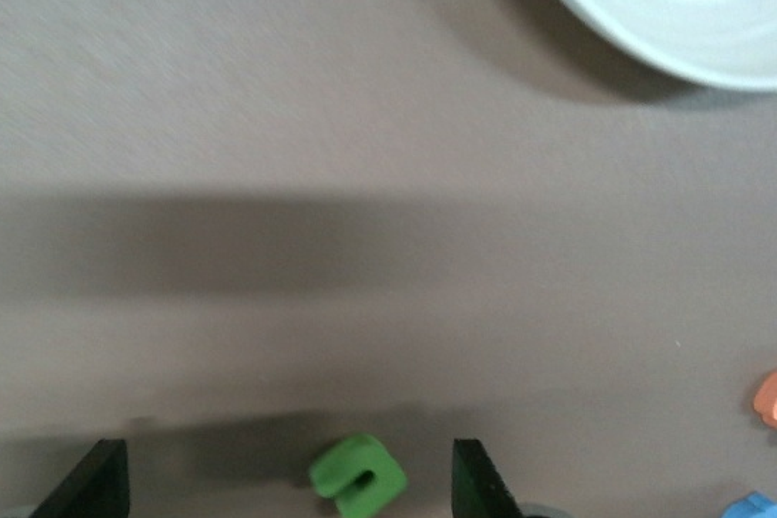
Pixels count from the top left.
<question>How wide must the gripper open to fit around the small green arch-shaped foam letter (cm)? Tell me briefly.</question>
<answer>In reality, the small green arch-shaped foam letter is 2.4cm wide.</answer>
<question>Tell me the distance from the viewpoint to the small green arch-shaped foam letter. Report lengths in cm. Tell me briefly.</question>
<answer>The range from the camera to the small green arch-shaped foam letter is 17.7cm.</answer>
